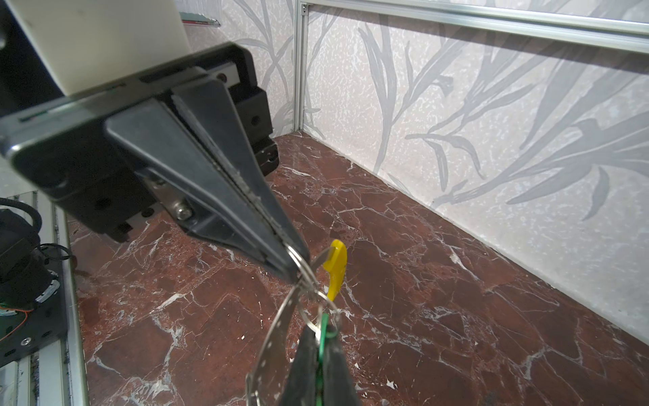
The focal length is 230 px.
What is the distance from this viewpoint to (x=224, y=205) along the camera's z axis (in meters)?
0.077

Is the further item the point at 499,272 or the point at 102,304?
the point at 499,272

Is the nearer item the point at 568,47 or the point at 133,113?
the point at 133,113

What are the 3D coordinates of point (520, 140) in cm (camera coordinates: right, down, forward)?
(41.5, -12.2, 46.2)

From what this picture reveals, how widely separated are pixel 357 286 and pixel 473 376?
206 mm

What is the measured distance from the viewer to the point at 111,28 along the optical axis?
0.285 ft

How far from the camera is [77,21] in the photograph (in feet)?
0.261

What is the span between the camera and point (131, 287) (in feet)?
1.294

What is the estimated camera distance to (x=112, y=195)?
0.100 m

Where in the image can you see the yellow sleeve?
(336,267)

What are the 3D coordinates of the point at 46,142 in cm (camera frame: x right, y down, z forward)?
(-8.5, -1.9, 7.2)

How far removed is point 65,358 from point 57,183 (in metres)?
0.404

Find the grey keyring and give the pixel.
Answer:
(277, 334)

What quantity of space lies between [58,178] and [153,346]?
357 millimetres

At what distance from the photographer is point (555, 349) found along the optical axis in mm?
378

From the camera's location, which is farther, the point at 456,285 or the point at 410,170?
the point at 410,170

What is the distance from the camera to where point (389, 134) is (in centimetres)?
67.4

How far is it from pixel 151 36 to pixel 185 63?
0.046ft

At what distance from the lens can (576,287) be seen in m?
0.472
